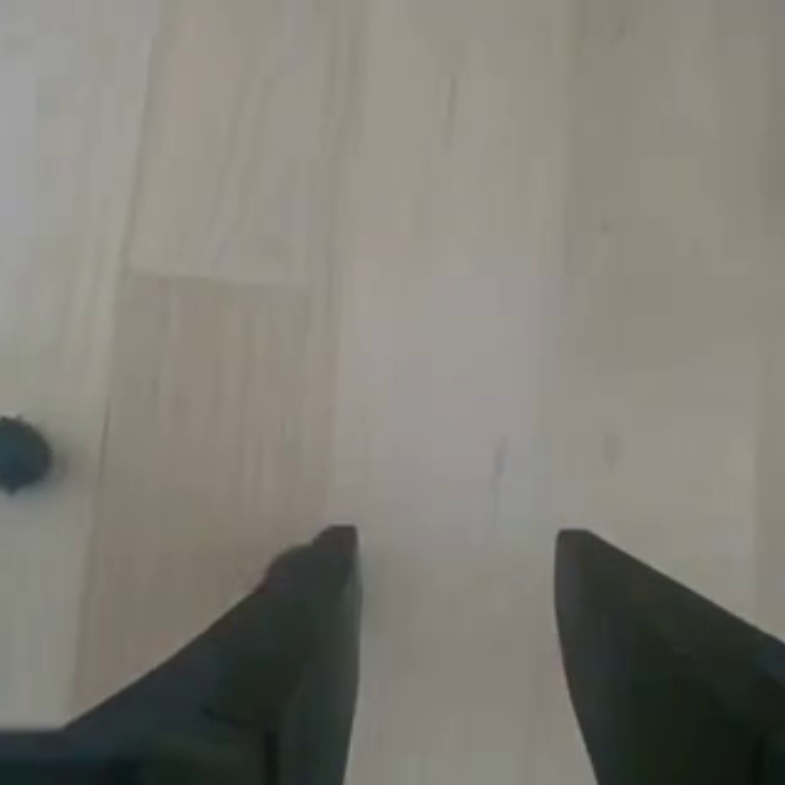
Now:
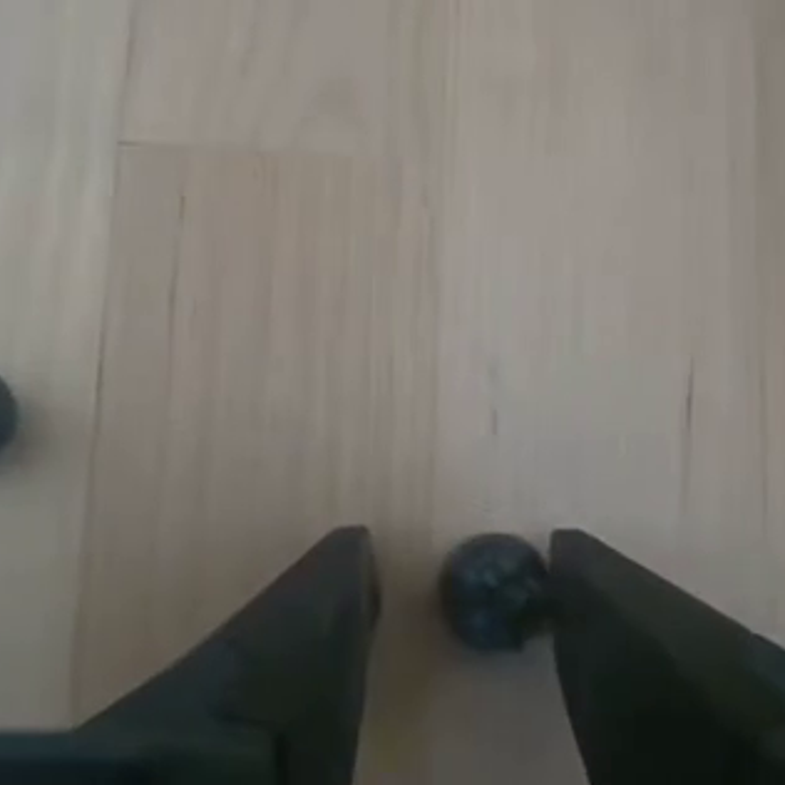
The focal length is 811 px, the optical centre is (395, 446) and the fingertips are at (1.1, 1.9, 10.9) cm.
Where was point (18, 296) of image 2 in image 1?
[53, 379]
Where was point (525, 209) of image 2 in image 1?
[395, 335]
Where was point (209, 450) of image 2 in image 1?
[176, 488]
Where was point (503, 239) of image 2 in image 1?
[379, 354]
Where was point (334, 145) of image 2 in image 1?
[269, 276]
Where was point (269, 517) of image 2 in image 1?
[216, 536]
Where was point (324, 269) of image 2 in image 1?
[257, 369]
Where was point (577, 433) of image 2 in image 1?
[420, 487]
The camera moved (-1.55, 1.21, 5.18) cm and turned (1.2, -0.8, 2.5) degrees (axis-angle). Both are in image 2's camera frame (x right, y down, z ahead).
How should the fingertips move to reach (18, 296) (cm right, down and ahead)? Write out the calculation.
Match in image 1: (53, 379)
Lens distortion: small
Without the rotation = (53, 379) rotated by (-1.2, 0.8, -2.5) degrees = (64, 411)
Parallax in y = 411 − 296 = 115 px
Pixels from centre = 411 − 446 = -35 px
Depth = (focal length × move down − pixels from centre × move ahead) / parallax = (811 × 1.21 − (-35) × 5.18) / 115 = (981.31 − (-181.3)) / 115 = 1162.61 / 115 = 10.1 cm
Right of the camera = (x − centre x) × depth / focal length = (18 − 395) × 10.1 / 811 = -4.7 cm
Down from the camera = (y − centre y) × depth / focal length = (296 − 446) × 10.1 / 811 = -1.9 cm
From the fingertips = (right, down, depth) − fingertips = (-4.7, -1.9, 10.1) − (1.1, 1.9, 10.9) = (-5.8, -3.8, -0.8) cm
Would closing now pinch that exact spot? no
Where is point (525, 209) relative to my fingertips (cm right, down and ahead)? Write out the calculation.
Match in image 1: (395, 335)
Lens distortion: small
Without the rotation = (395, 335) rotated by (-1.2, 0.8, -2.5) degrees = (402, 352)
Parallax in y = 352 − 209 = 143 px
Pixels from centre = 352 − 446 = -94 px
Depth = (focal length × move down − pixels from centre × move ahead) / parallax = (811 × 1.21 − (-94) × 5.18) / 143 = (981.31 − (-486.92)) / 143 = 1468.23 / 143 = 10.3 cm
Right of the camera = (x − centre x) × depth / focal length = (525 − 395) × 10.3 / 811 = 1.7 cm
Down from the camera = (y − centre y) × depth / focal length = (209 − 446) × 10.3 / 811 = -3.0 cm
From the fingertips = (right, down, depth) − fingertips = (1.7, -3.0, 10.3) − (1.1, 1.9, 10.9) = (0.6, -4.9, -0.6) cm
Would closing now pinch that exact spot? no
